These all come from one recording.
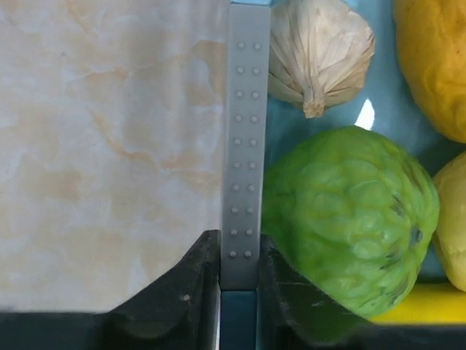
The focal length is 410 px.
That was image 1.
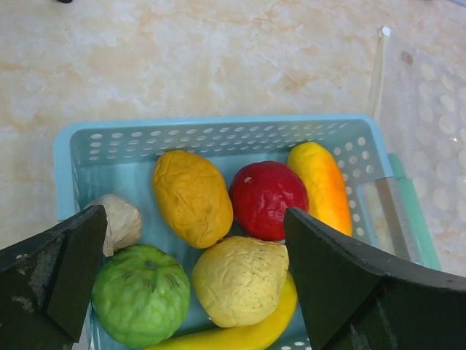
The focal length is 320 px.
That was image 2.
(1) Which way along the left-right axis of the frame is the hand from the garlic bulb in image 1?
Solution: left
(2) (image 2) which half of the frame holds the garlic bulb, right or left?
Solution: left
